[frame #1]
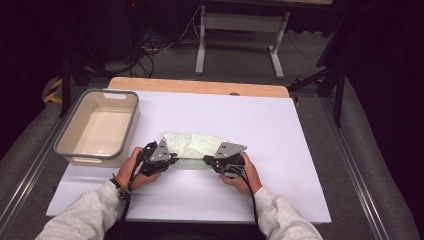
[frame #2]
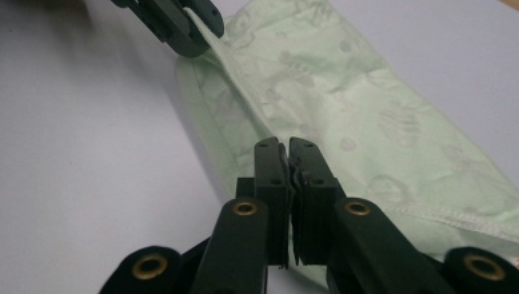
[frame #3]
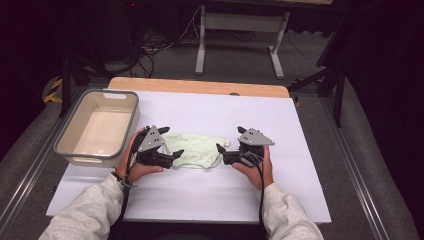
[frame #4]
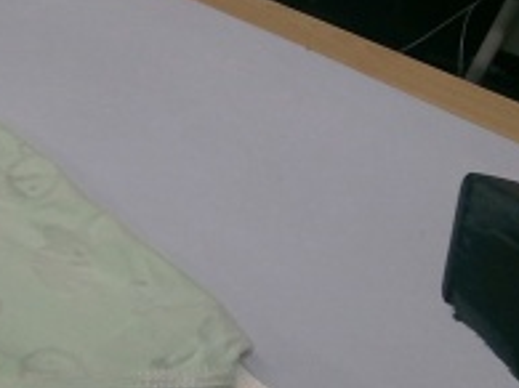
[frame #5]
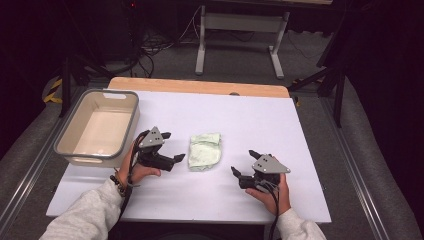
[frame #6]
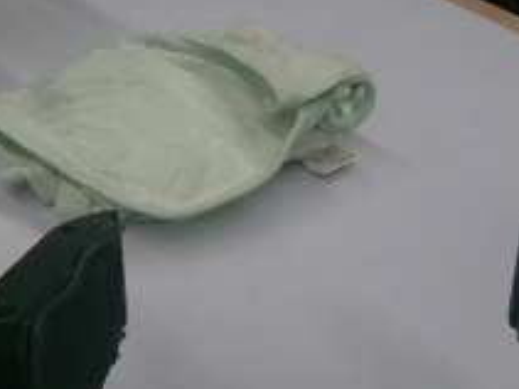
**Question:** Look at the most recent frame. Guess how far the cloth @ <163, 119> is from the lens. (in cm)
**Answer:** 20.1

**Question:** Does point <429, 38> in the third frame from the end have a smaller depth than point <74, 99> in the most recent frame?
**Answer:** no

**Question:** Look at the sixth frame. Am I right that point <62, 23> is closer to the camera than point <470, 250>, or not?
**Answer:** no

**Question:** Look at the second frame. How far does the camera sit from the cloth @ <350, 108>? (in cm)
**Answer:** 17.0

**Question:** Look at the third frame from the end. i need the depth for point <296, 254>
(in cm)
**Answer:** 24.6

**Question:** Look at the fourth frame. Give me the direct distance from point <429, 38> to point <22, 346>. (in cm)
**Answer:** 172.4

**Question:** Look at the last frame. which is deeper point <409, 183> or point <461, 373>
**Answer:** point <409, 183>

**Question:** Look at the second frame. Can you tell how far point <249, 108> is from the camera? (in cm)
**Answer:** 14.7

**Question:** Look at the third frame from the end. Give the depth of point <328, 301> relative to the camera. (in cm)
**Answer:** 23.1

